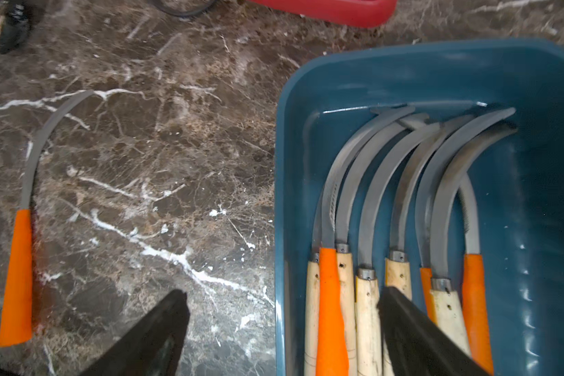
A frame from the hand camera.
> Within the frame, could more equal-width items be lined up side by side to the right of the orange-handled sickle located at column 16, row 308 than to its left? Format: JSON
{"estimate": "yes"}
> Should someone behind the camera, looking the same way, grab the orange-handled sickle located at column 16, row 308 with their left or right hand if they want to reach across their body? Format: JSON
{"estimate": "right"}
